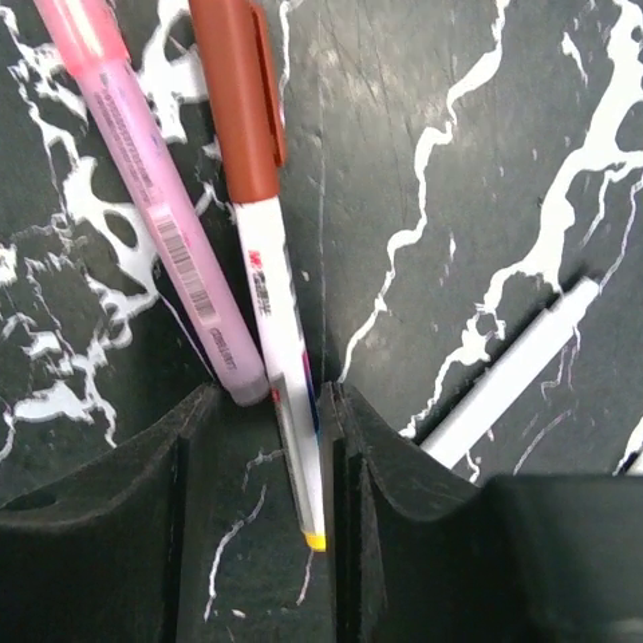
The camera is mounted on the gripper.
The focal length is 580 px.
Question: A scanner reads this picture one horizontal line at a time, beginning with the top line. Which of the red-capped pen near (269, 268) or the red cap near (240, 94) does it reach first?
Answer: The red cap

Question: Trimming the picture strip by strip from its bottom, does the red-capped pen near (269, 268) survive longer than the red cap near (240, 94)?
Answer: No

